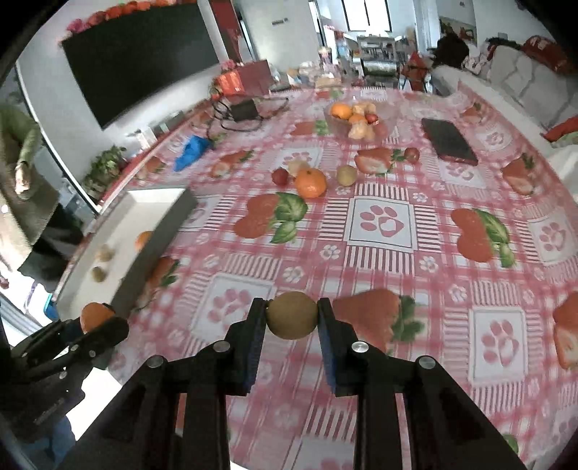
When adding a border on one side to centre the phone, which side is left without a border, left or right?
Left
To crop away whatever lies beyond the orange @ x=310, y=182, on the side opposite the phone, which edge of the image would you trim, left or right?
Left
